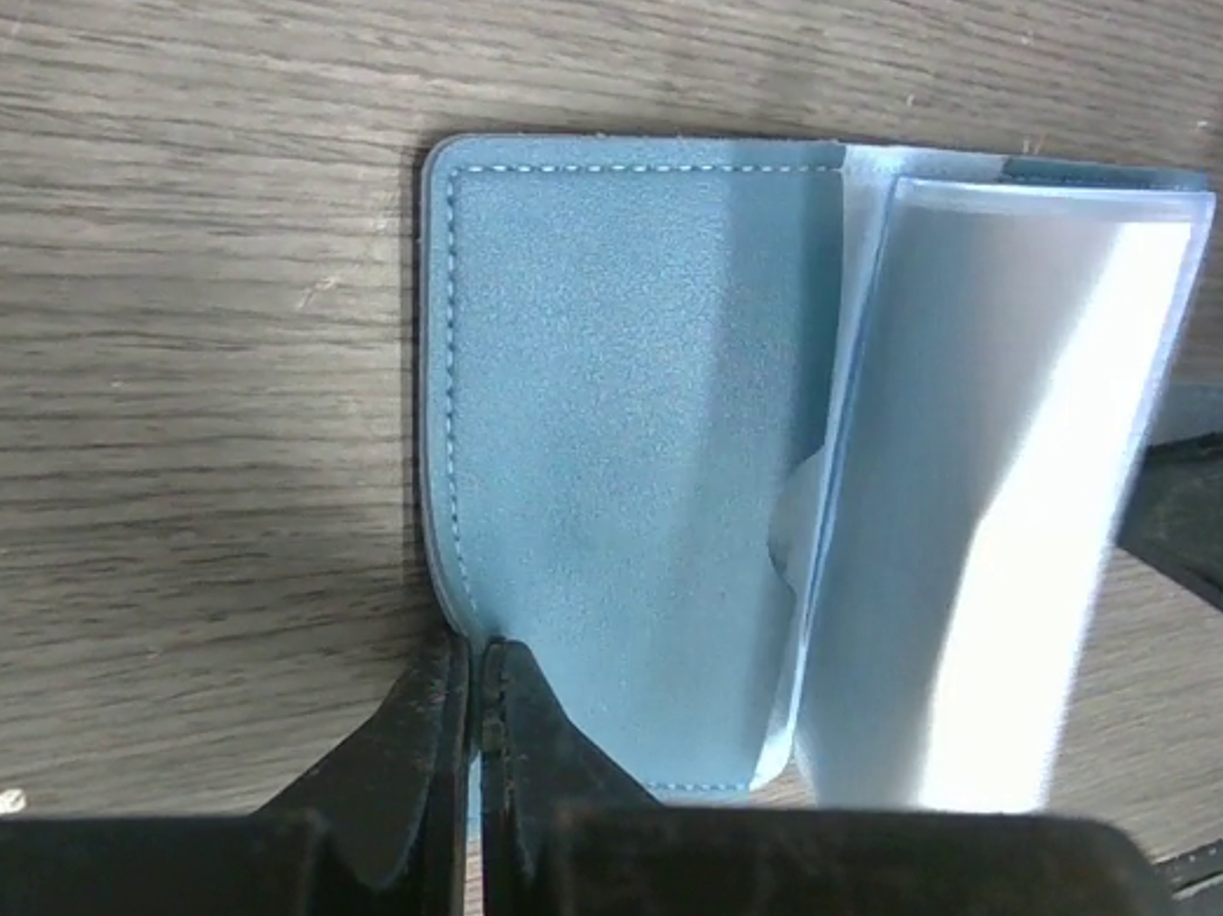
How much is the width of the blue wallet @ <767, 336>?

0.092 m.

